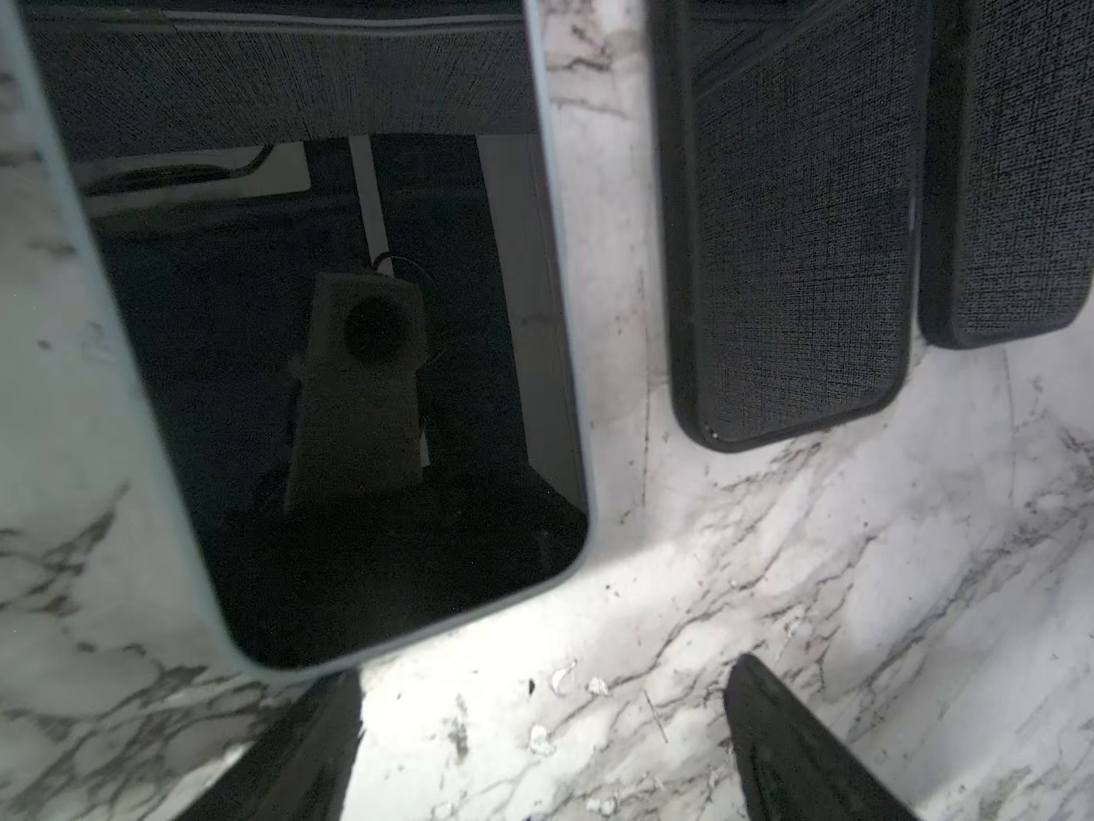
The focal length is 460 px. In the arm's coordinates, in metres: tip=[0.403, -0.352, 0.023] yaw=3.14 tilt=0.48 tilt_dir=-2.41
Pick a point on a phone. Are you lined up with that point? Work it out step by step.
Phone: at (296, 155)
Spot straight below the gripper: (510, 640)
Error right in the picture ≈ -0.038 m
Error up in the picture ≈ 0.093 m
Picture right, in the arm's axes = (cos(yaw), sin(yaw)) = (cos(3.14), sin(3.14)) = (-1.000, 0.002)
Picture up, in the arm's axes = (-sin(yaw), cos(yaw)) = (-0.002, -1.000)
Move = error right × picture right + error up × picture up = -0.038 × (-1.000, 0.002) + 0.093 × (-0.002, -1.000) = (0.038, -0.093) m
Goal = tip + move = (0.403, -0.352) + (0.038, -0.093) = (0.441, -0.445) m
Distance to move = √(0.038² + (-0.093)²) = 0.100 m
Lined up (within 0.02 m)? 0.100 ≥ 0.02, so no
